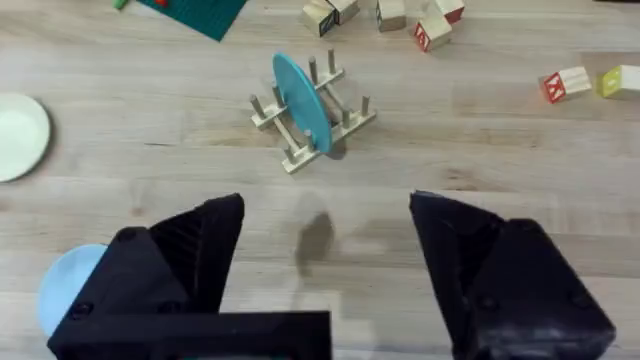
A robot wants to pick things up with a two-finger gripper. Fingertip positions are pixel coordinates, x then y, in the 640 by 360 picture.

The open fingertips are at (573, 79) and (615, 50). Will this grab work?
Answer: No

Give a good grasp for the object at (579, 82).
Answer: [[531, 92], [591, 79]]

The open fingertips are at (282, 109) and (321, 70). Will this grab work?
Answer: Yes

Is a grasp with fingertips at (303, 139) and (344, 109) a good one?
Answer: Yes

